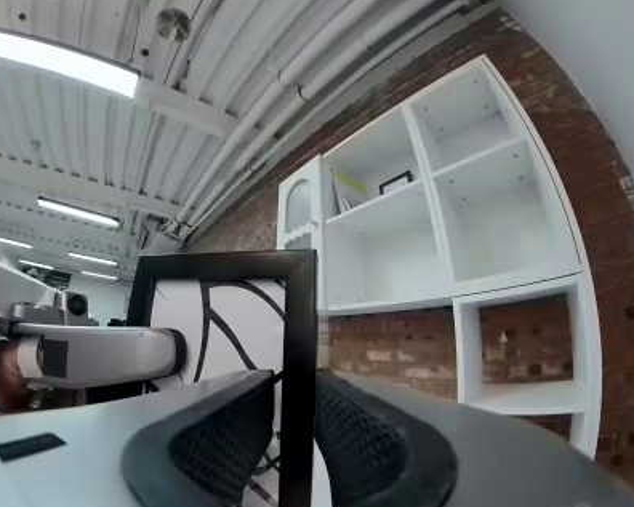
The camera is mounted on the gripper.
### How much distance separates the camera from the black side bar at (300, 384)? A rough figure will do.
Its depth is about 11 cm.

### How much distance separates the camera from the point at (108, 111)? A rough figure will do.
Its depth is about 142 cm.

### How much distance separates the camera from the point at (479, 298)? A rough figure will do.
Its depth is about 45 cm.

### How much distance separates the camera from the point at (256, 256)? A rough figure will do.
Its depth is about 12 cm.

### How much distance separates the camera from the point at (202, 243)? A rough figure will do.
Its depth is about 292 cm.

